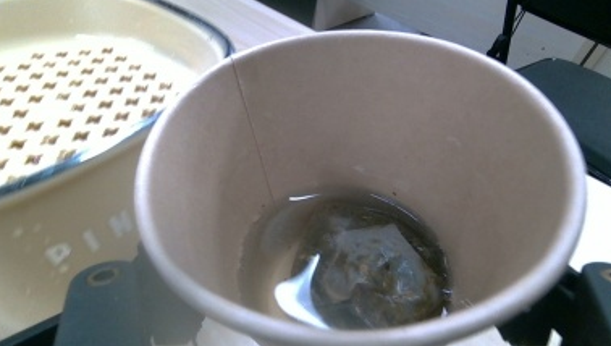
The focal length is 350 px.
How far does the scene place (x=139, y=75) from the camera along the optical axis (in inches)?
6.88

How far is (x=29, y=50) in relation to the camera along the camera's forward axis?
182 mm

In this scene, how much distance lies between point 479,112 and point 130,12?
18.3 centimetres

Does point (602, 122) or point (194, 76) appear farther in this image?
point (602, 122)

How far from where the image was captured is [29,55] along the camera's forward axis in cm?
18.1

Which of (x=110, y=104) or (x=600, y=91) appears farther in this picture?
(x=600, y=91)

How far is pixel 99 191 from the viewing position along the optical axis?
109mm

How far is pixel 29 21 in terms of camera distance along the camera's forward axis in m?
0.181

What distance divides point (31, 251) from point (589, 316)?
0.139 meters

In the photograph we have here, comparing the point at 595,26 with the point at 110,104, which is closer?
the point at 110,104

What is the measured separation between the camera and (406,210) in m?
0.138

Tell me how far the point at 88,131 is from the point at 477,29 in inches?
61.19

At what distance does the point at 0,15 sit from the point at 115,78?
0.217 ft

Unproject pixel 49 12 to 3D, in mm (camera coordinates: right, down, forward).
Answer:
(-135, -85, 184)

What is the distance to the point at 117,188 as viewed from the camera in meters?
0.114

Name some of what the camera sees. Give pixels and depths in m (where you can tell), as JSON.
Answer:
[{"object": "soaked tea bag", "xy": [366, 267]}, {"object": "cup", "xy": [366, 172], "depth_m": 0.138}]

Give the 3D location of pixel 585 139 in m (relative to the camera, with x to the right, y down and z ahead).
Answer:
(0.596, -0.070, 0.747)

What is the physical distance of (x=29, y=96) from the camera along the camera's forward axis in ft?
0.518
